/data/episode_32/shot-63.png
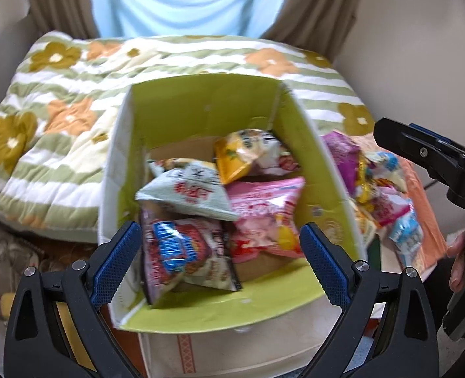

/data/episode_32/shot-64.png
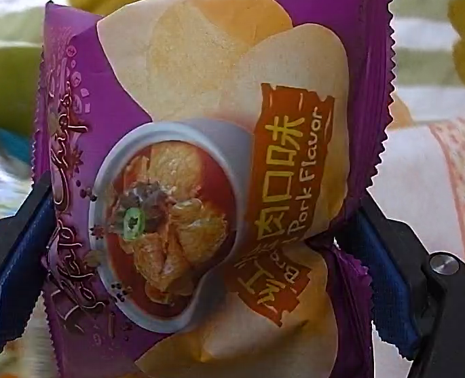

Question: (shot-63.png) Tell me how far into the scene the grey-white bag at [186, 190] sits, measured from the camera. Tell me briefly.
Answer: Looks like 21.9cm.

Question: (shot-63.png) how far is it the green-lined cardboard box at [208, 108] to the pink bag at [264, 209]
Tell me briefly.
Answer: Looks like 18.7cm.

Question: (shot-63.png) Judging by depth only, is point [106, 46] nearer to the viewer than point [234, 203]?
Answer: No.

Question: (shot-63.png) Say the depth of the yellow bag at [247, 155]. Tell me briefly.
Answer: Estimated at 26.7cm.

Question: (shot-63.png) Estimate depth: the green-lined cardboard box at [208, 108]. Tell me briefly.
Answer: It's about 30.8cm away.

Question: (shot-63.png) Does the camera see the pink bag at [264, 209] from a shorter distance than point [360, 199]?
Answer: Yes.

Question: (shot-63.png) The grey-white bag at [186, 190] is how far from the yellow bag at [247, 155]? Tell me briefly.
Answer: I get 9.8cm.

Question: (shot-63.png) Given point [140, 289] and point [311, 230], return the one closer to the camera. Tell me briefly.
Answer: Point [311, 230] is the nearer one.

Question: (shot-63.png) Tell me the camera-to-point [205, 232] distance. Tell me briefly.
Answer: Roughly 22.9cm.

